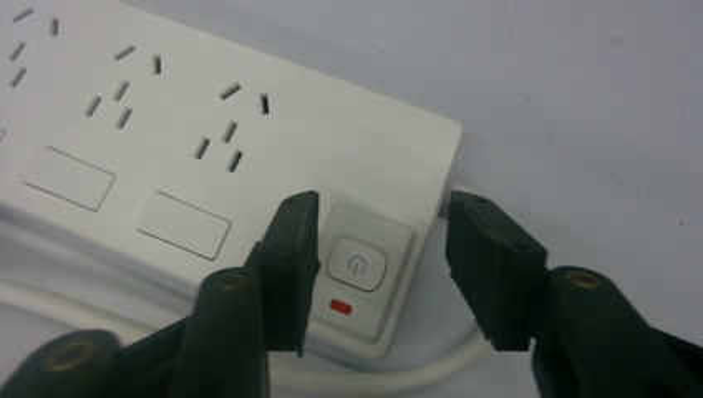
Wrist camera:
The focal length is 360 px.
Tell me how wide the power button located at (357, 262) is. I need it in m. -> Around 0.012 metres, I'd say.
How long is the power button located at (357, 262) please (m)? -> I make the power button located at (357, 262) about 0.018 metres.
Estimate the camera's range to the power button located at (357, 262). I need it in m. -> Around 0.113 metres.
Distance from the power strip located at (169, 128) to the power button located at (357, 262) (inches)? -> It comes to 3.2 inches.
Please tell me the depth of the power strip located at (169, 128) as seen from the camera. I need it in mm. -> Maybe 126 millimetres.
